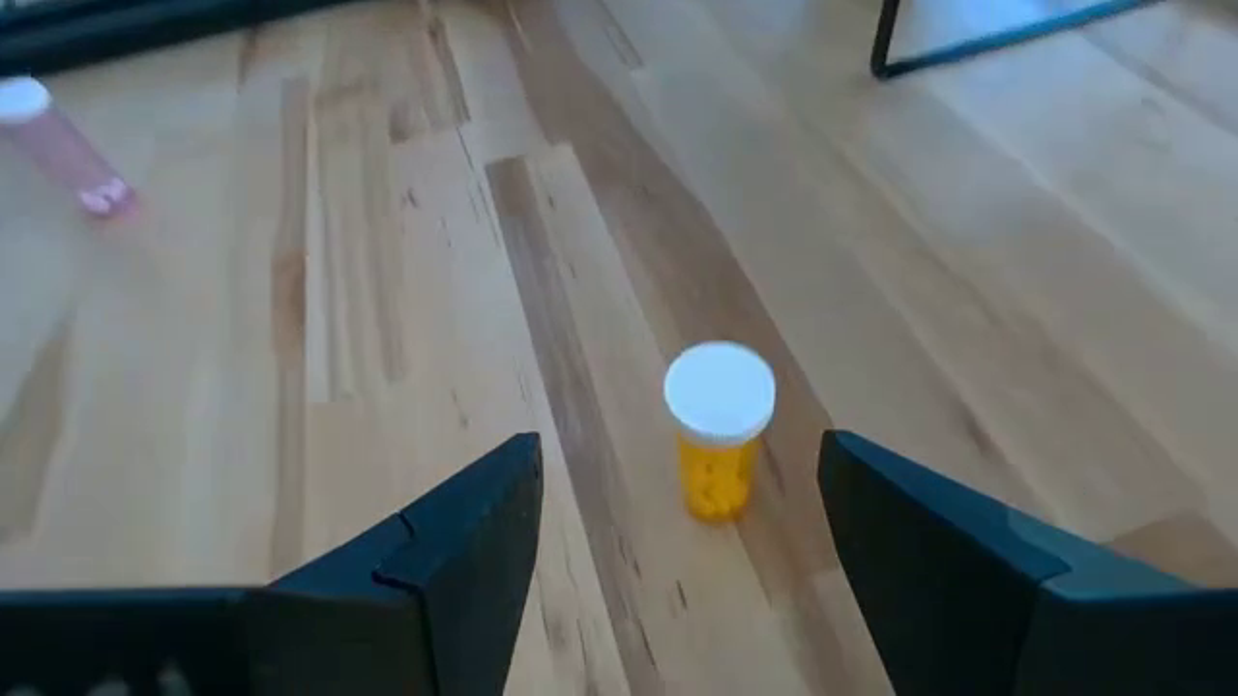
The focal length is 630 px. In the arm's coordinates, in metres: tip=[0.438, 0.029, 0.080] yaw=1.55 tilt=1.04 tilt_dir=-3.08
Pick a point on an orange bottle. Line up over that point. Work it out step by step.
Orange bottle: pixel (720, 430)
Spot straight below the gripper: (707, 605)
Error right in the picture ≈ 0.006 m
Error up in the picture ≈ 0.020 m
Picture right, in the arm's axes = (cos(yaw), sin(yaw)) = (cos(1.55), sin(1.55)) = (0.021, 1.000)
Picture up, in the arm's axes = (-sin(yaw), cos(yaw)) = (-1.000, 0.021)
Move = error right · picture right + error up · picture up = 0.006 · (0.021, 1.000) + 0.020 · (-1.000, 0.021) = (-0.020, 0.006) m
Goal = tip + move = (0.438, 0.029) + (-0.020, 0.006) = (0.418, 0.035) m
Distance to move = √((-0.020)² + 0.006²) = 0.021 m
Already lined up (within 0.02 m)? 0.021 ≥ 0.02, so no
